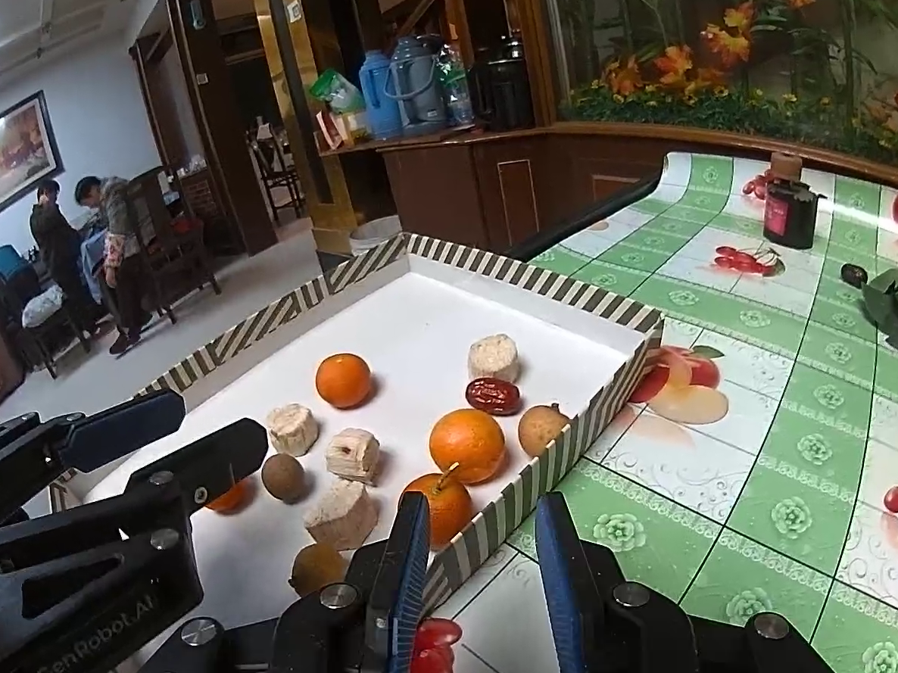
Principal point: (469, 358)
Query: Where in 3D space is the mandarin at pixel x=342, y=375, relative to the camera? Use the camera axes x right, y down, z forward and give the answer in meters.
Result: (-0.073, -0.008, 0.254)
